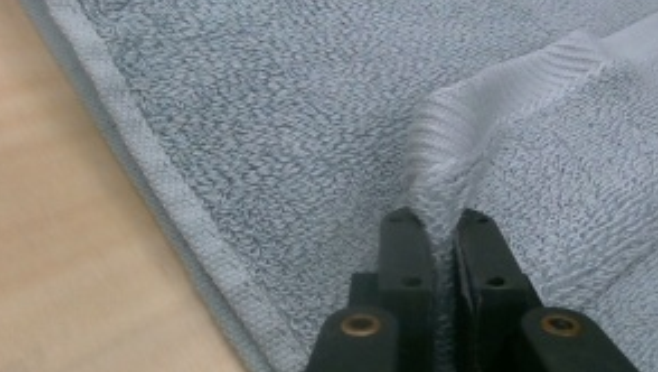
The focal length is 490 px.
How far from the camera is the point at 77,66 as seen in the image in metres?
0.115

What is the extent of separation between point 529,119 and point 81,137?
0.128 meters

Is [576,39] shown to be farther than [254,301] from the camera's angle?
Yes

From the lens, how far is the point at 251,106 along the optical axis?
0.127 metres

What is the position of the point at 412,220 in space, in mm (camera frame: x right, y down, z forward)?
(18, 7, 100)

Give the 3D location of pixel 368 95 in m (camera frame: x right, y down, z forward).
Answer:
(0.012, -0.026, 0.145)

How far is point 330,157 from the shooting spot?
125 mm

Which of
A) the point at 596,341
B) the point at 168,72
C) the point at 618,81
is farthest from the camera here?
the point at 618,81

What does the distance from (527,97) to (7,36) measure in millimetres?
150

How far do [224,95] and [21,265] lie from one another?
0.057 meters

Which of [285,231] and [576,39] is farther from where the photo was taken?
[576,39]

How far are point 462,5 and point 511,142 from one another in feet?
0.207

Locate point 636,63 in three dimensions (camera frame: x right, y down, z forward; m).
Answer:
(0.121, -0.048, 0.180)

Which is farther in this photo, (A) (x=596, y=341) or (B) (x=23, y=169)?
(B) (x=23, y=169)

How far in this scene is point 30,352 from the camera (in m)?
0.096

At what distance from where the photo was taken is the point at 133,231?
0.359 ft

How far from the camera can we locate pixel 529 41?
177 mm

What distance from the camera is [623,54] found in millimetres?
182

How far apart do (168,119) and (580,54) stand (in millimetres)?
145

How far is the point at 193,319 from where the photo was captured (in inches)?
3.49

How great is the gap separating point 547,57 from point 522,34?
16 mm

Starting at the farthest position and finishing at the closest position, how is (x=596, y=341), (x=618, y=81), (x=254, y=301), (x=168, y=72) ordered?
(x=618, y=81)
(x=168, y=72)
(x=254, y=301)
(x=596, y=341)

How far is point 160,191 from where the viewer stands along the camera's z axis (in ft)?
0.325
